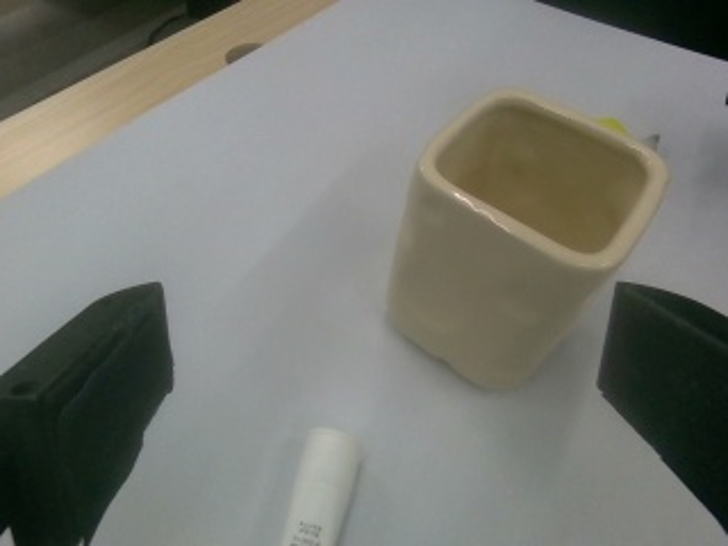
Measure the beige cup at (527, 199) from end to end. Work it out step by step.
Actual size ≈ 12.3 cm
Opposite edges: (428, 350), (583, 117)
Size in the image = √((583 - 428)² + (350 - 117)²) = 280 px
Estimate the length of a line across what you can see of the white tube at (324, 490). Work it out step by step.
Actual size ≈ 2.1 cm
Opposite edges: (297, 484), (348, 497)
Size in the image = √((348 - 297)² + (497 - 484)²) = 53 px
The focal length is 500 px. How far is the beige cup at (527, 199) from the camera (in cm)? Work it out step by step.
Distance = focal length × actual size / size in the image = 500 × 12.3 / 280 = 22.0 cm
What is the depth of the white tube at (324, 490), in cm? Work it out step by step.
Distance = focal length × actual size / size in the image = 500 × 2.1 / 53 = 19.8 cm
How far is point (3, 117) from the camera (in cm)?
140.1
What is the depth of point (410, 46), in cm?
44.1
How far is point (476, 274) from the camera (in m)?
0.187
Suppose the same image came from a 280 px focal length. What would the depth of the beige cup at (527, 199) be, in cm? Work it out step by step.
Distance = focal length × actual size / size in the image = 280 × 12.3 / 280 = 12.3 cm
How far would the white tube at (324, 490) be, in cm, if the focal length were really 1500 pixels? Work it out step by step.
Distance = focal length × actual size / size in the image = 1500 × 2.1 / 53 = 59.4 cm
